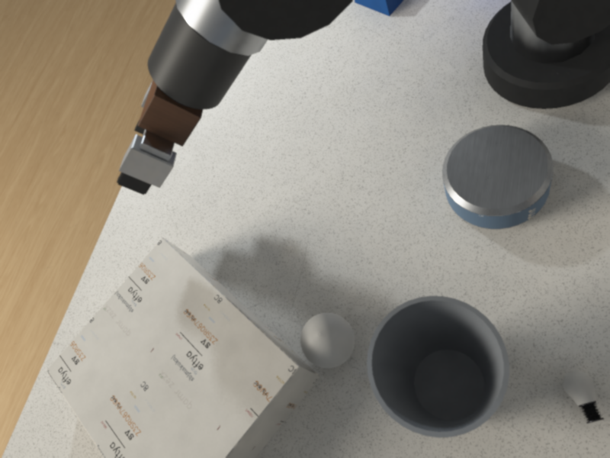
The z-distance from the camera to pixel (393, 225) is 45.6 centimetres.
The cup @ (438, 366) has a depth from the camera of 39.1 centimetres.
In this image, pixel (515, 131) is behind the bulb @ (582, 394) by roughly 7.4 centimetres.
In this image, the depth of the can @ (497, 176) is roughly 40.4 centimetres.
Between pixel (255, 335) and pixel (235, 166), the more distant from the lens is pixel (235, 166).
